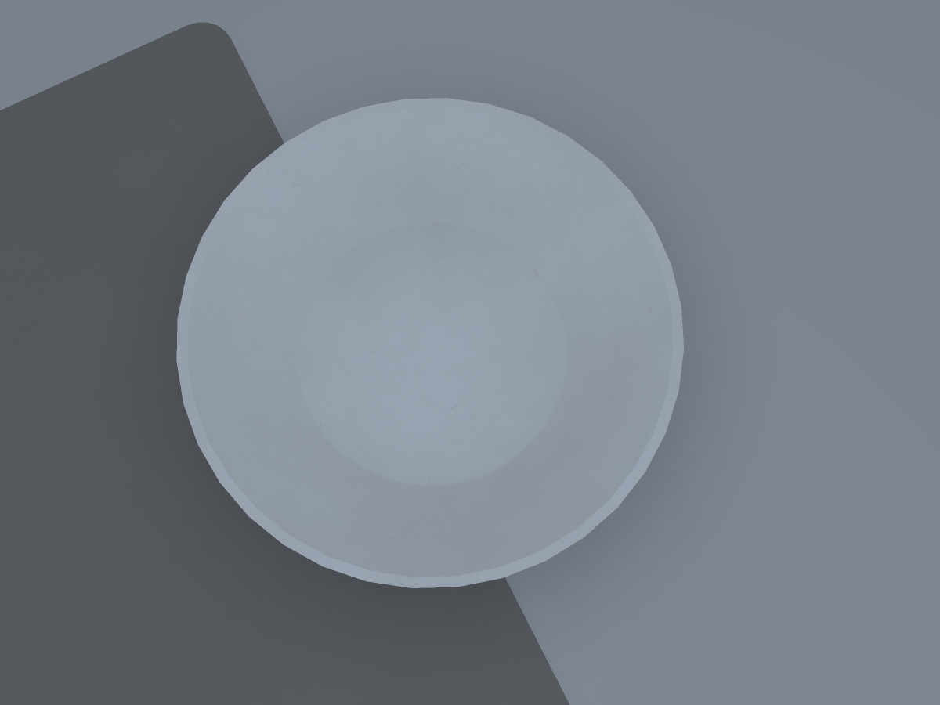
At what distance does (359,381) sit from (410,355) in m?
0.016

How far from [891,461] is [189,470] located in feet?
0.659

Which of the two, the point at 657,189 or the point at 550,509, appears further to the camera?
the point at 657,189

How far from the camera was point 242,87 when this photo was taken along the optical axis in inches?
19.20

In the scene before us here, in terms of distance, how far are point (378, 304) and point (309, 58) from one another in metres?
0.083

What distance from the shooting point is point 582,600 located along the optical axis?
449 mm

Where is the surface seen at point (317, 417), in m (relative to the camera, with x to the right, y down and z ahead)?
(-0.044, 0.019, 0.458)

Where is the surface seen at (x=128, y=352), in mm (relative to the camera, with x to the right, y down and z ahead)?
(-100, 0, 467)

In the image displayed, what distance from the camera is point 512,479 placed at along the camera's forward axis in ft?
1.477

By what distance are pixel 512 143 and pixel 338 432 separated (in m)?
0.097

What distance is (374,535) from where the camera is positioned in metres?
0.438

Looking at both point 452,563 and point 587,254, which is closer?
point 452,563

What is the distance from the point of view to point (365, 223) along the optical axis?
47.0cm

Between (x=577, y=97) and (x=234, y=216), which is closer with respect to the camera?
(x=234, y=216)

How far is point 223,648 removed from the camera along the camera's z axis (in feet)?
1.463

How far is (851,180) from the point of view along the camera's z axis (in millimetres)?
480

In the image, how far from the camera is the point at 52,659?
1.461ft
